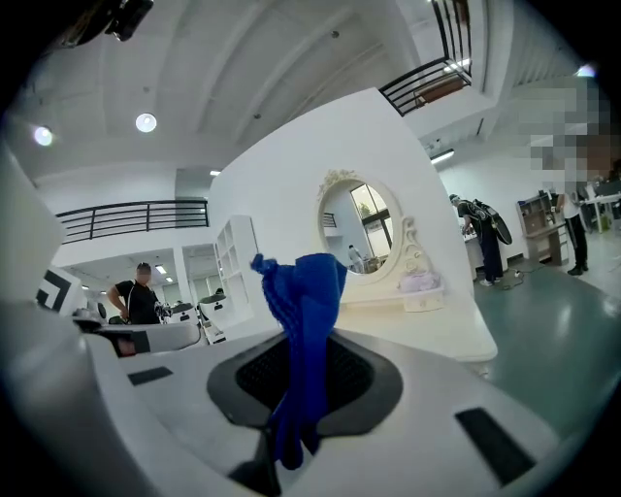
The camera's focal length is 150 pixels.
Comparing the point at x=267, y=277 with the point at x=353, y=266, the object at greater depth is the point at x=353, y=266.
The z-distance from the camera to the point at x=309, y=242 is 103.6 cm.
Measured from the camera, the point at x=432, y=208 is 53.0 cm away.
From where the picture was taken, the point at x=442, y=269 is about 51.3 cm away.
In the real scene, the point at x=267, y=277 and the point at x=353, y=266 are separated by 84.0 cm, point to point.
